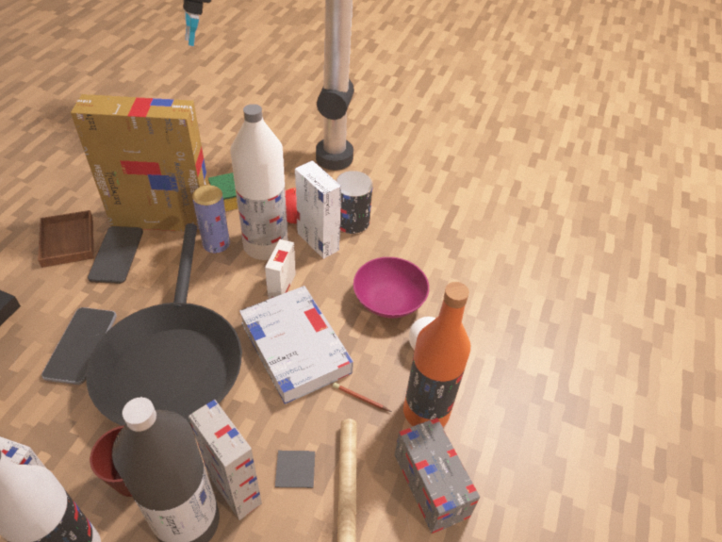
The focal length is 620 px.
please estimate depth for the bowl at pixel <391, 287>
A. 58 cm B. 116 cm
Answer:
B.
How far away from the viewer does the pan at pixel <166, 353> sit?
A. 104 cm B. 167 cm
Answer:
A.
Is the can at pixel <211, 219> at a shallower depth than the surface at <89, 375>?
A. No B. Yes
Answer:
A.
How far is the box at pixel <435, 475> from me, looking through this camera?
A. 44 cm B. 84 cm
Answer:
B.
